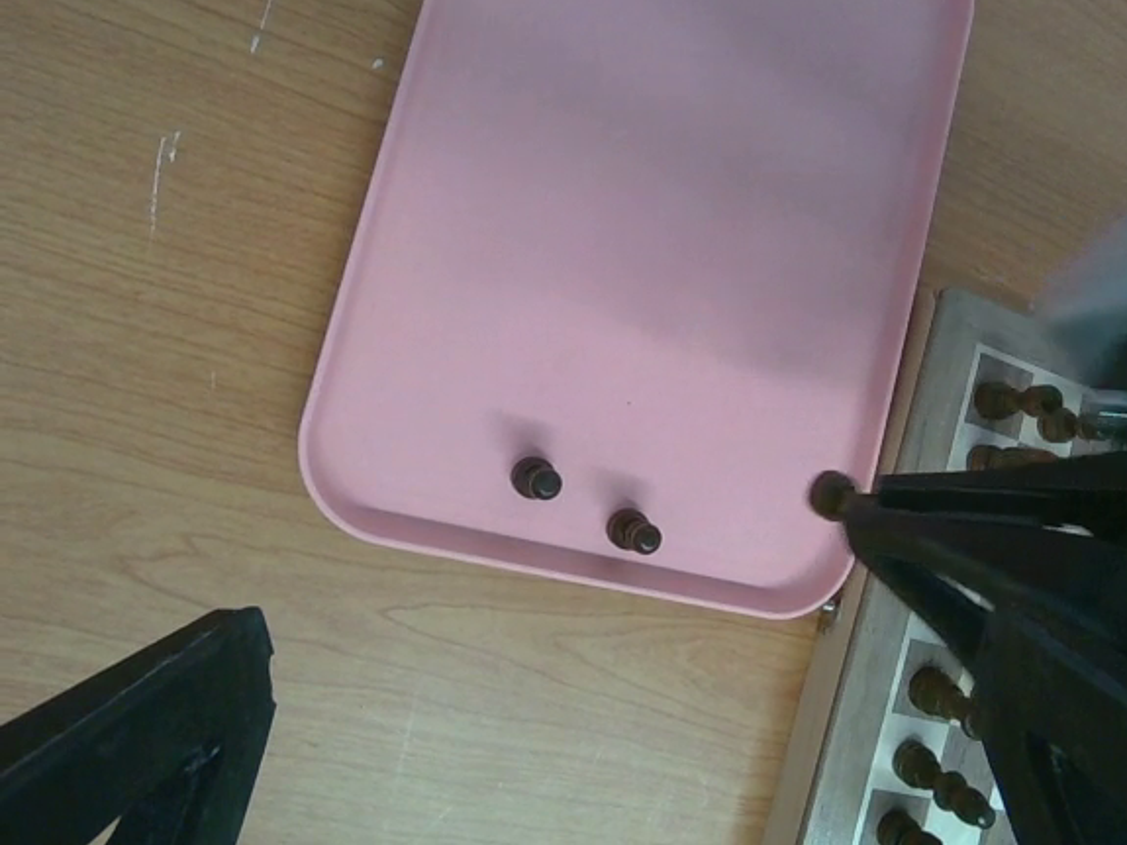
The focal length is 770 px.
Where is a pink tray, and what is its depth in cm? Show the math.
Position in the image: (637, 248)
Edges: (377, 166), (913, 285)
Span in pixels = sqrt((913 - 377)^2 + (285 - 166)^2) = 549 px
Actual span: about 22.1 cm
Distance = focal length * actual span / span in pixels = 770 * 22.1 / 549 = 31.0 cm
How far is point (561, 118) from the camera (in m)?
0.29
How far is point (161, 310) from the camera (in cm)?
25.0
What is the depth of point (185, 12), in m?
0.25
